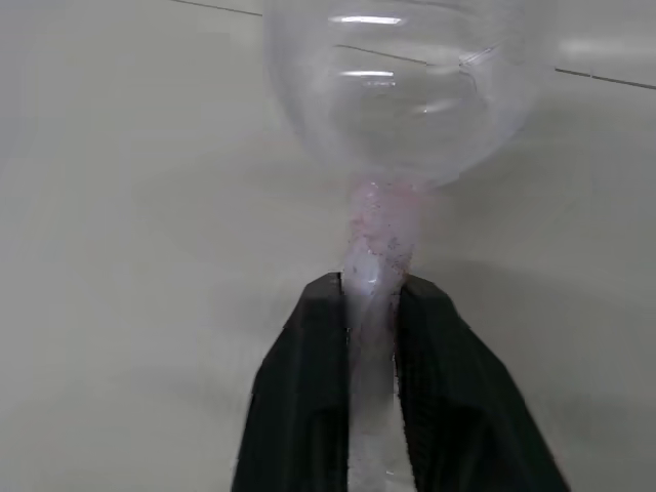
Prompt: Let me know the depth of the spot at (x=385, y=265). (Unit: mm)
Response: It's roughly 84 mm from the lens.

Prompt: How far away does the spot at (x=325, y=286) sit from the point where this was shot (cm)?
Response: It's about 8.3 cm away.

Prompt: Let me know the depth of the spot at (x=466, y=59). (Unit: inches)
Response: About 5.6 in from the camera.

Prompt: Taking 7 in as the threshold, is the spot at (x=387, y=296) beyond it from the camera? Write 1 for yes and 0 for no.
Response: 0

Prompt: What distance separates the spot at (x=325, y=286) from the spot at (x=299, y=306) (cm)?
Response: Best guess: 0.9 cm.

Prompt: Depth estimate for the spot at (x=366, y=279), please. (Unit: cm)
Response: It's 8.3 cm away.

